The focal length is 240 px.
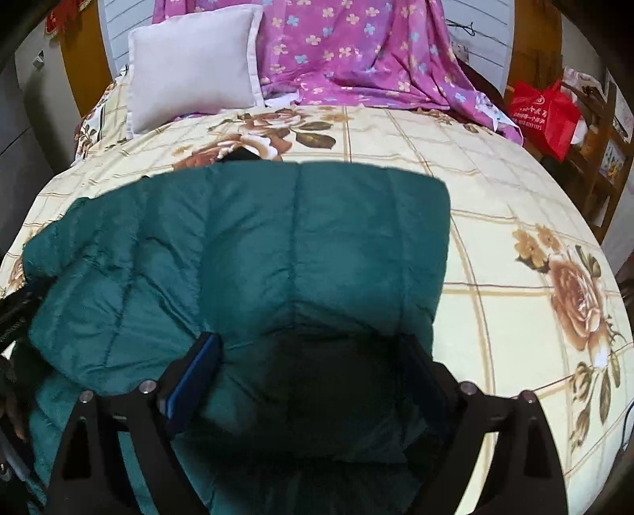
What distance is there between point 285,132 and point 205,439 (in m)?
0.39

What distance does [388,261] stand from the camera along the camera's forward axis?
11.3 cm

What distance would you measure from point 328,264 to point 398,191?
0.06 m

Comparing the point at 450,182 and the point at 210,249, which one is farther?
the point at 450,182

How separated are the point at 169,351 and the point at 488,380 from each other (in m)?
0.20

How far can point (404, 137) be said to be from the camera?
0.33 metres

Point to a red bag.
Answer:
(543, 115)

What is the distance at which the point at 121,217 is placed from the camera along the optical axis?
0.12 meters

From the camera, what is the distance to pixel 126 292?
11.0 cm

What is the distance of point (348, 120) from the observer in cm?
36.8

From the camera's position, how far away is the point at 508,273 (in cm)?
17.0

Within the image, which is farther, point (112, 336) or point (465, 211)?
point (465, 211)

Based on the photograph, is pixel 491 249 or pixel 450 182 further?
pixel 450 182

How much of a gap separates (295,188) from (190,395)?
112mm

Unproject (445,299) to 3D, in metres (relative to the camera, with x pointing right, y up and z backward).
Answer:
(0.105, -0.022, -0.161)

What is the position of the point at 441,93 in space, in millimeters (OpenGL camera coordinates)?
(416, 544, -508)

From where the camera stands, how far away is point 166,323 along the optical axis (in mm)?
108

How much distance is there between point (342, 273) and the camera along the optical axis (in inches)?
4.31
